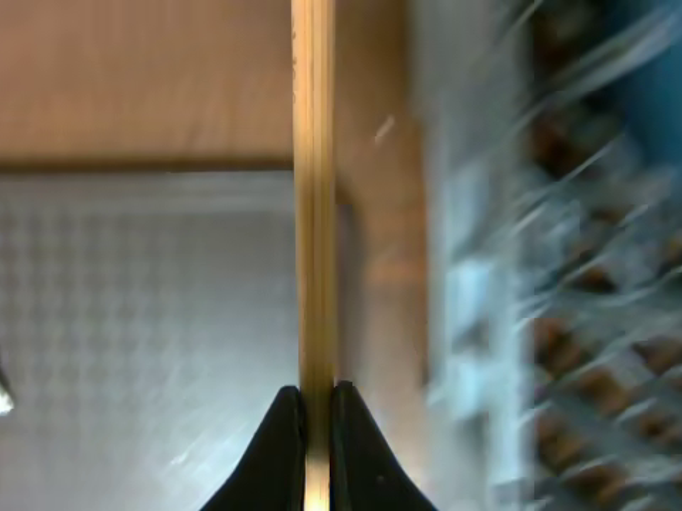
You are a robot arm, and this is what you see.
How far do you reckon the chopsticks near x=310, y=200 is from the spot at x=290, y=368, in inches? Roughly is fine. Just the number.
8
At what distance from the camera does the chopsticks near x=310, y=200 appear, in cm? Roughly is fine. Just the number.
8
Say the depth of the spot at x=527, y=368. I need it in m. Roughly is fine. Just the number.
0.26
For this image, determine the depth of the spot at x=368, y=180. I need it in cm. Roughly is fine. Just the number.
26
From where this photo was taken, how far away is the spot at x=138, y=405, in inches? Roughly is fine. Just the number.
10
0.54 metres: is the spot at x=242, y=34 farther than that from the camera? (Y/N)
N
